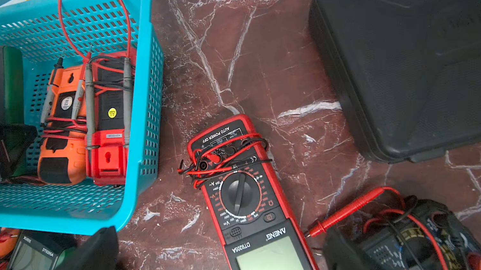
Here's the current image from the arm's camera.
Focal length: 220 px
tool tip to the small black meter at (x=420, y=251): 21.6 centimetres
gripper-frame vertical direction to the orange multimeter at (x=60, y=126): down
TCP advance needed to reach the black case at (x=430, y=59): 13.5 centimetres
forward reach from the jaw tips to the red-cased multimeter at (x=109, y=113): 19.4 centimetres
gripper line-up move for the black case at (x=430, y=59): 19.2 centimetres to the right, then 4.4 centimetres up
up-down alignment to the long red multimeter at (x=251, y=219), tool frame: 11.4 centimetres down
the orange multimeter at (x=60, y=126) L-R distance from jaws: 22.4 centimetres to the left
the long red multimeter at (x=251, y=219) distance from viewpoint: 23.8 centimetres
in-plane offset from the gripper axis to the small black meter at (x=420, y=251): 18.1 centimetres to the right, then 9.9 centimetres down
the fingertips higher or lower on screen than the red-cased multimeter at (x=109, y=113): lower
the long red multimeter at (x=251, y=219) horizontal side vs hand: right
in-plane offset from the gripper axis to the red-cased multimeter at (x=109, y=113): 14.4 centimetres to the left, then 3.7 centimetres down
